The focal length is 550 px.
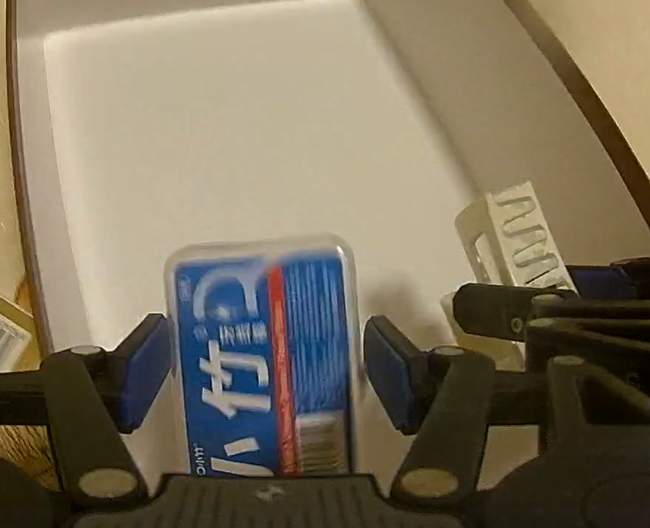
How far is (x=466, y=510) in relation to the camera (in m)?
0.063

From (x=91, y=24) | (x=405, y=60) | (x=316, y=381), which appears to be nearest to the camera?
(x=316, y=381)

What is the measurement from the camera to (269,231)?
0.295 metres

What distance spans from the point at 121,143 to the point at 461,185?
0.208 metres

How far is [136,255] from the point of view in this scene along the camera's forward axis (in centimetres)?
27.1

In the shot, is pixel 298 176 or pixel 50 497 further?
pixel 298 176

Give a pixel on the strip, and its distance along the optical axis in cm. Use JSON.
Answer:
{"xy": [515, 226], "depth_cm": 19.4}

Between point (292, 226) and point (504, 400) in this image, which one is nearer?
point (504, 400)

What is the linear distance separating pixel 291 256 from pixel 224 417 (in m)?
0.048

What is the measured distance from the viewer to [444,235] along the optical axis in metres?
0.323

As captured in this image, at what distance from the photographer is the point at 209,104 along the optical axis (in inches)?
12.43

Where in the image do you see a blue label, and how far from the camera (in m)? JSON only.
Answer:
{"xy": [263, 351], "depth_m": 0.146}

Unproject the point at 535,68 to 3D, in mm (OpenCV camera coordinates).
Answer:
(112, -98, 259)

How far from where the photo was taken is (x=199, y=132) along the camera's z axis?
307 millimetres

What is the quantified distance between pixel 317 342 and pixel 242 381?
0.023 meters

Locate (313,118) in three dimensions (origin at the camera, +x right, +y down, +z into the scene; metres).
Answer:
(-0.007, -0.089, 0.331)

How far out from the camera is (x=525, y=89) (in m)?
0.271

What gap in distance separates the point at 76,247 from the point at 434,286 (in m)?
0.196

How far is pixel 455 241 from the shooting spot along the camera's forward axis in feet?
1.060
